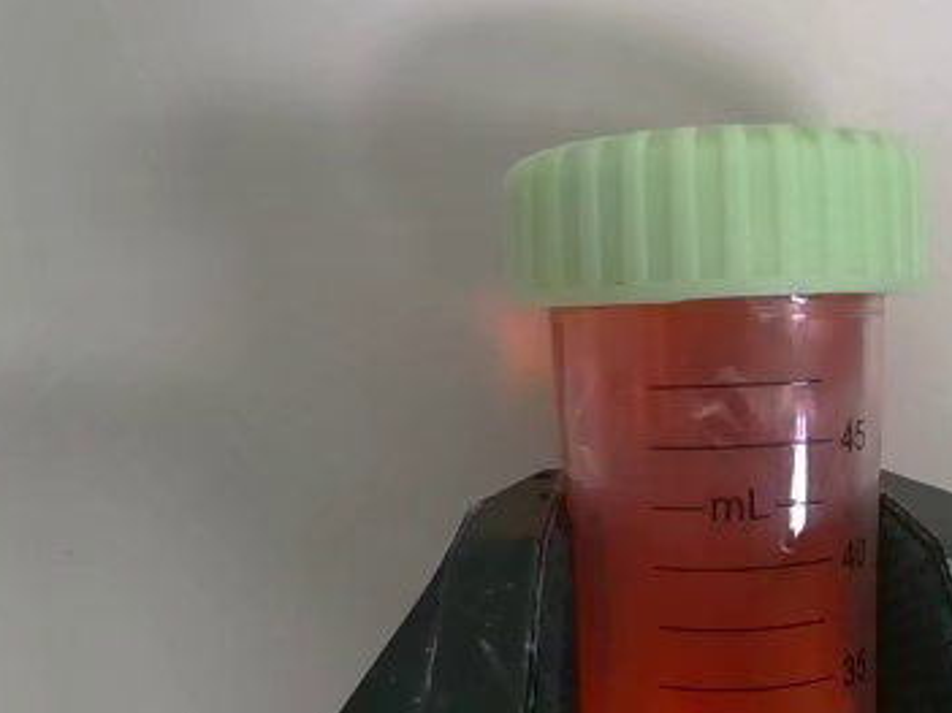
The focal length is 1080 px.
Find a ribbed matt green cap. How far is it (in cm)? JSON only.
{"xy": [649, 218], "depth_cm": 7.7}
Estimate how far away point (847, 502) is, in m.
0.083
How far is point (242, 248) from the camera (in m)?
0.102
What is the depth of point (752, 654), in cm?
8.2
